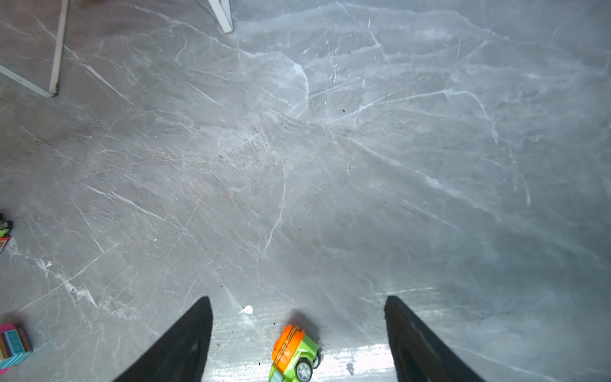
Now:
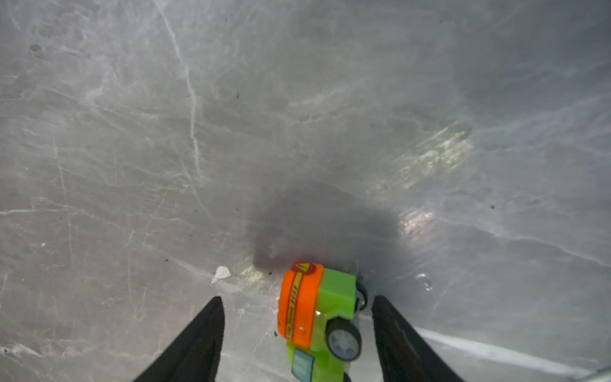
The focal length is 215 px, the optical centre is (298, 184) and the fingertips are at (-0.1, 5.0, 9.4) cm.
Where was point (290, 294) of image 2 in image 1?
[287, 336]
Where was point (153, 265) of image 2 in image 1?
[211, 285]
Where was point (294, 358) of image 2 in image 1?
[273, 374]
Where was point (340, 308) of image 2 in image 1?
[308, 354]
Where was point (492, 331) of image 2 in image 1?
out of view
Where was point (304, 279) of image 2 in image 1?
[296, 332]
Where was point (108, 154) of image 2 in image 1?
[224, 217]
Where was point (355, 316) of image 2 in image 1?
[312, 364]
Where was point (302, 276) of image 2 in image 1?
[295, 331]
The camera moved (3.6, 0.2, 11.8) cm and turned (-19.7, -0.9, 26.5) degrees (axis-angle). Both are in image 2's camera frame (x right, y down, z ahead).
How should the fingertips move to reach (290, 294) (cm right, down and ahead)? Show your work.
In image 1: (287, 336)
Lens distortion: small, but non-square pixels can throw off triangulation
Depth ≈ 8.7 cm
Right of the camera ≈ -0.3 cm
Down from the camera ≈ 4.2 cm
From the fingertips = (right, down, depth) - fingertips = (-0.3, 4.2, 8.7) - (-0.1, 5.0, 9.4) = (-0.2, -0.8, -0.7) cm
If I closed now, would that point be between the fingertips? maybe
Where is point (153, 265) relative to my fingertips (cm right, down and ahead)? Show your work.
In image 1: (211, 285)
Lens distortion: small
With the camera's turn undone = (211, 285) rotated by (19.7, 0.9, -26.5) degrees = (256, 230)
Disparity in x = 256 - 153 = 103 px
Pixels from centre = 256 - 298 = -42 px
Depth = (focal length · move right - pixels from centre · move ahead) / disparity = (215 · 3.6 - (-42) · 11.8) / 103 = (774 - (-495.6)) / 103 = 1269.6 / 103 = 12.3 cm
Right of the camera ≈ -8.3 cm
Down from the camera ≈ 4.4 cm
From the fingertips = (right, down, depth) - fingertips = (-8.3, 4.4, 12.3) - (-0.1, 5.0, 9.4) = (-8.2, -0.6, 2.9) cm
If I closed now, would that point be between the fingertips? no
